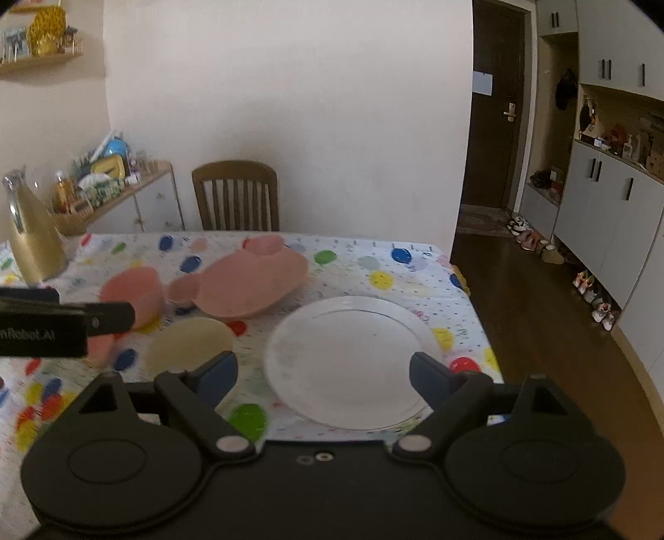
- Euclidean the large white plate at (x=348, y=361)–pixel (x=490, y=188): 296 cm
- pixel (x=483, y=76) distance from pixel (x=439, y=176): 193 cm
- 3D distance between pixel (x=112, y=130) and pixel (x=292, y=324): 136 cm
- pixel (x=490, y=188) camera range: 264 cm
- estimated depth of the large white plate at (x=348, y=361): 37 cm
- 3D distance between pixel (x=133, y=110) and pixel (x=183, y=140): 33 cm
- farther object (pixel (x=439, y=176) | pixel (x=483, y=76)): pixel (x=483, y=76)
